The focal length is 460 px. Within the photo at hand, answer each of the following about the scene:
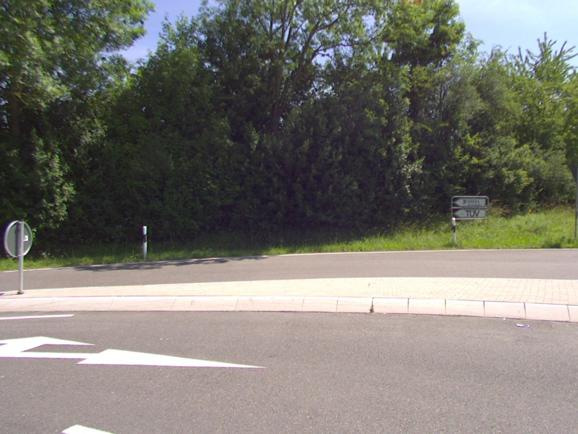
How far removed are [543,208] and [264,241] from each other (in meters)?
13.8

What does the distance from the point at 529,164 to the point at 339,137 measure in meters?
9.94

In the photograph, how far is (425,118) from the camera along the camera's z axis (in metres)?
20.4

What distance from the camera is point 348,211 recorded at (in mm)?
18523

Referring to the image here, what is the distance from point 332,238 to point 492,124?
9.48m

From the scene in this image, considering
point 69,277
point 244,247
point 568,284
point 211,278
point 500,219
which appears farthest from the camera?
point 500,219

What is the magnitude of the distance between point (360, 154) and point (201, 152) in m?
6.49

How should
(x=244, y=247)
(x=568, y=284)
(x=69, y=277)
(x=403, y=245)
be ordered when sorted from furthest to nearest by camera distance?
1. (x=244, y=247)
2. (x=403, y=245)
3. (x=69, y=277)
4. (x=568, y=284)

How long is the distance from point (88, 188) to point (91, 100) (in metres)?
4.80

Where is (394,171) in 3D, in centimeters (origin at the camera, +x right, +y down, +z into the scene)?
(433, -182, 1866)

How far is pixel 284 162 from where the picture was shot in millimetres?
18326

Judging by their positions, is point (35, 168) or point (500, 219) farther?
point (500, 219)

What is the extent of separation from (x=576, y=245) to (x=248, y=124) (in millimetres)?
12647

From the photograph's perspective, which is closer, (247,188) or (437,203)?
(247,188)

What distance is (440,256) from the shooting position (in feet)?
43.7

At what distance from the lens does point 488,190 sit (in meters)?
20.6

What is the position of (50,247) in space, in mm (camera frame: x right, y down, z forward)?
(-8167, 1002, 16454)

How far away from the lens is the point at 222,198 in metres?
17.7

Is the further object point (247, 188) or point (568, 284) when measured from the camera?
point (247, 188)

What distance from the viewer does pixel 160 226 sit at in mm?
17528

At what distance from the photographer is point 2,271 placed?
13301mm

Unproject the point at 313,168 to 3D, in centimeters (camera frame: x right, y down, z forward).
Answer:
(106, -204, 1974)

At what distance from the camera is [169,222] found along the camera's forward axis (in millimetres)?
17475
